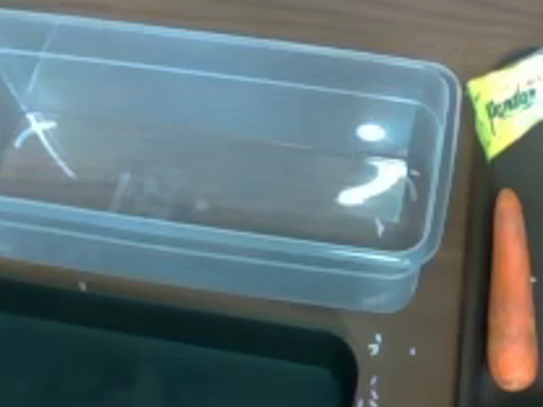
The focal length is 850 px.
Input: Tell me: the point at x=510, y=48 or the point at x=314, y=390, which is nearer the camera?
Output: the point at x=314, y=390
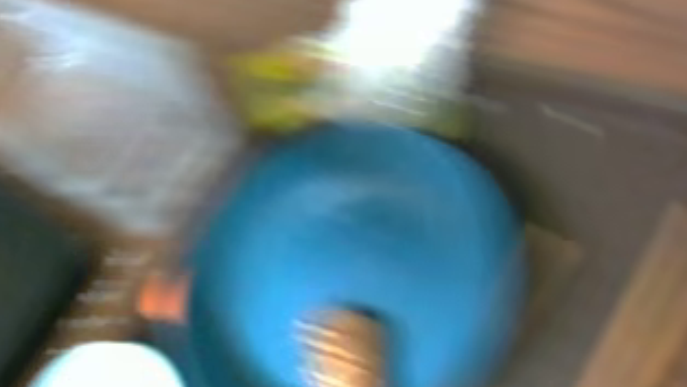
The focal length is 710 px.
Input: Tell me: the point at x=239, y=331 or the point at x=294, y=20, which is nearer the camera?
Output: the point at x=239, y=331
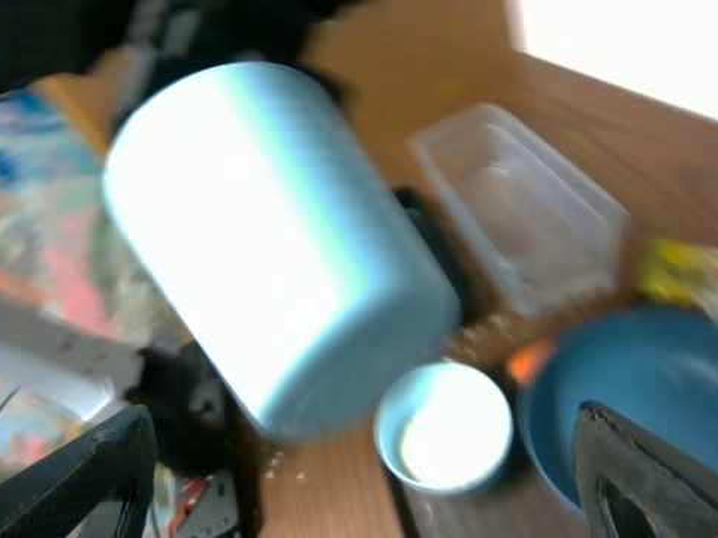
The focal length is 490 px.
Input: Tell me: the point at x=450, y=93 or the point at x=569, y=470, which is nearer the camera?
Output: the point at x=569, y=470
